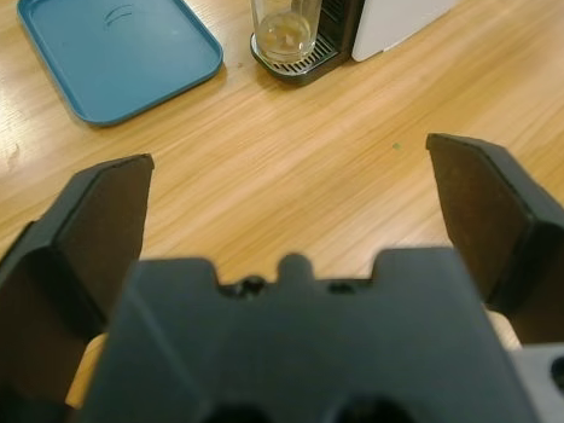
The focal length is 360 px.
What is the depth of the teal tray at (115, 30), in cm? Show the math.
Actual span ~ 17.4 cm
Opposite edges: (47, 70), (184, 1)
Apparent span = sqrt((184 - 47)**2 + (70 - 1)**2) = 153 px
Distance from the camera = focal length * actual span / apparent span = 360 * 17.4 / 153 = 40.9 cm
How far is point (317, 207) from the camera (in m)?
0.340
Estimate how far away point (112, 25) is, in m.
0.424
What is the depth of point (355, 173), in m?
0.357
